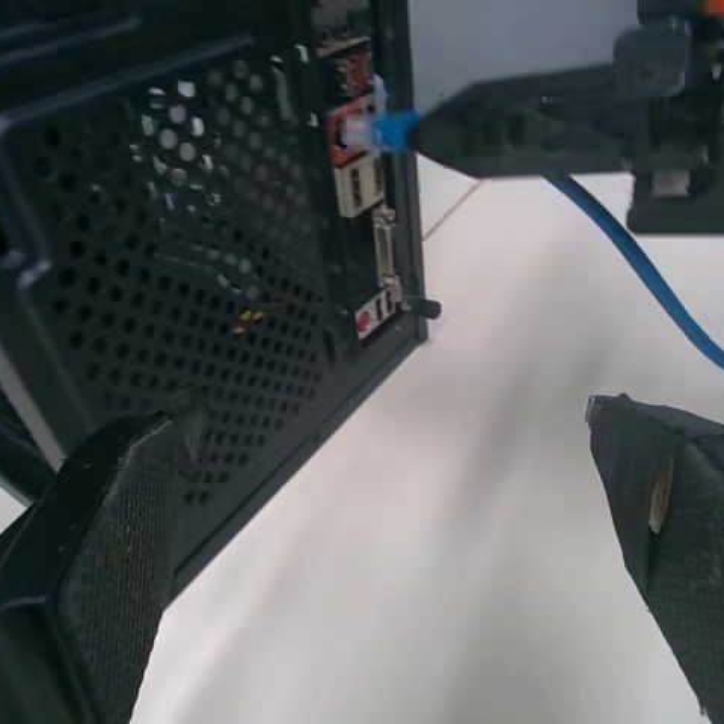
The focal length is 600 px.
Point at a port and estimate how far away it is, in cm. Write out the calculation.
Location: (358, 180)
Endpoints: (356, 159), (363, 211)
Apparent span = sqrt((363 - 356)**2 + (211 - 159)**2) = 52 px
True span ~ 2.1 cm
Distance from the camera = focal length * true span / apparent span = 600 * 2.1 / 52 = 24.2 cm
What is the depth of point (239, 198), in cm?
18.5
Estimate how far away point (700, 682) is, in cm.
7.1
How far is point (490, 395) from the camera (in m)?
0.275
